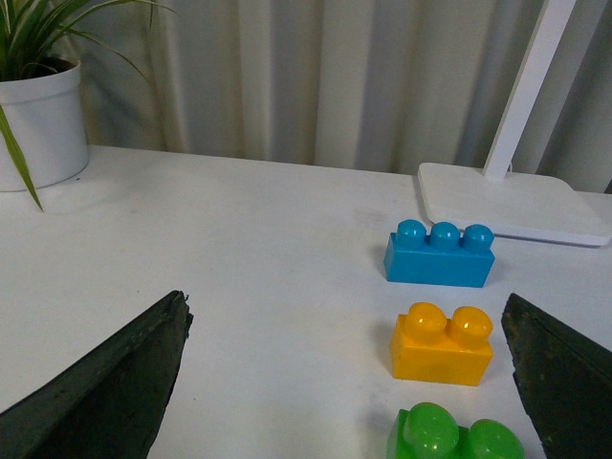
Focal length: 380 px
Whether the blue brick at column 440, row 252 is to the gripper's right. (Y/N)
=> Y
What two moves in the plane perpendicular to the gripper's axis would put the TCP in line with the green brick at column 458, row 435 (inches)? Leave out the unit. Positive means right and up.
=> 2.8, -5.0
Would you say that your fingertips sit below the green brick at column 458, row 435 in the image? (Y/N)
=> N
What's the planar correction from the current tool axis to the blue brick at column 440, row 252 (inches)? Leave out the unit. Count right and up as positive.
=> 4.6, -5.0
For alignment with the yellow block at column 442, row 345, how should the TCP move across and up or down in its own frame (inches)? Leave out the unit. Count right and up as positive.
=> 3.4, -5.3
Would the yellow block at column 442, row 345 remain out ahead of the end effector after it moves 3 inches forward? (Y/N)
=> Y
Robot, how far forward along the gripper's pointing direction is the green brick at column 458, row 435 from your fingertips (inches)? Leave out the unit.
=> 1.7
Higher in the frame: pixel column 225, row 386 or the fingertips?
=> the fingertips
